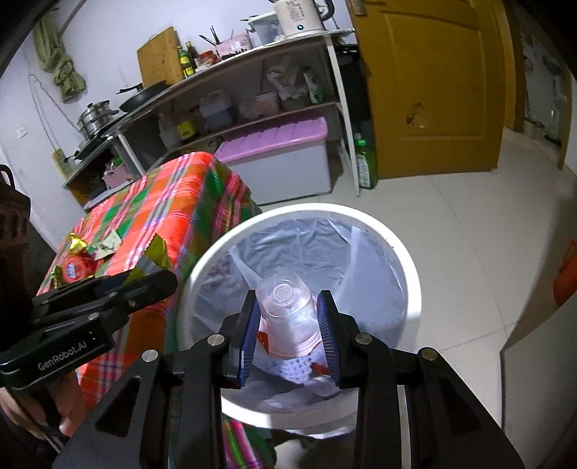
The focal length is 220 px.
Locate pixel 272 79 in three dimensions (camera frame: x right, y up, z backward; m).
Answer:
(-0.063, 0.711, -0.776)

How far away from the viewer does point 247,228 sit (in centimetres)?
28.1

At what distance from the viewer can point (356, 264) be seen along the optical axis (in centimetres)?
26.2

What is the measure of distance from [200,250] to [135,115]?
3.075 ft

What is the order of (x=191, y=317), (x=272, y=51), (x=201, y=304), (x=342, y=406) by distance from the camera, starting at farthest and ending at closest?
(x=272, y=51) → (x=201, y=304) → (x=191, y=317) → (x=342, y=406)

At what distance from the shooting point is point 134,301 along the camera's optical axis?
10.7 centimetres

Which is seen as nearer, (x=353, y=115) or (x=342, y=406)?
(x=342, y=406)

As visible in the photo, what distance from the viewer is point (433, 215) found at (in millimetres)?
792

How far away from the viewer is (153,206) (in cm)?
31.1

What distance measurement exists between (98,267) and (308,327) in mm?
329

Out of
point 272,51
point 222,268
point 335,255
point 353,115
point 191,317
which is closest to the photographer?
point 191,317

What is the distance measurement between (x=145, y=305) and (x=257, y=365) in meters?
0.202

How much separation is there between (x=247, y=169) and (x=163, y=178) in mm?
597

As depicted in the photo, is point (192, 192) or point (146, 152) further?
point (146, 152)

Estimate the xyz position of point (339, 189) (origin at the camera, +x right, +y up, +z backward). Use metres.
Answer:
(0.262, 0.263, -1.058)

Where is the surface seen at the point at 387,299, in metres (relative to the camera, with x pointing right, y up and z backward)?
(0.105, -0.060, -0.210)

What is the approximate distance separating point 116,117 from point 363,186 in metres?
1.476

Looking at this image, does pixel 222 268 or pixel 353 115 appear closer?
pixel 222 268

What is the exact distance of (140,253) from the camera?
229mm

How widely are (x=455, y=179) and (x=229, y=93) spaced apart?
1307 mm

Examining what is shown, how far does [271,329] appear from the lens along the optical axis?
0.126 metres

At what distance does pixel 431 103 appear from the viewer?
680mm

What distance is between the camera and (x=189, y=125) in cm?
102.6
